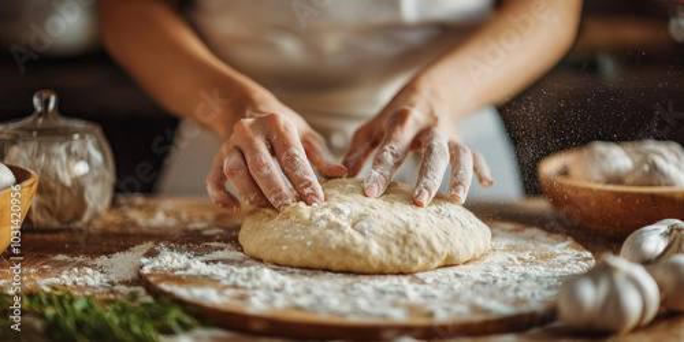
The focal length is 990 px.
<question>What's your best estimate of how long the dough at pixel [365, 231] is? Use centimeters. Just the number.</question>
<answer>22.0</answer>
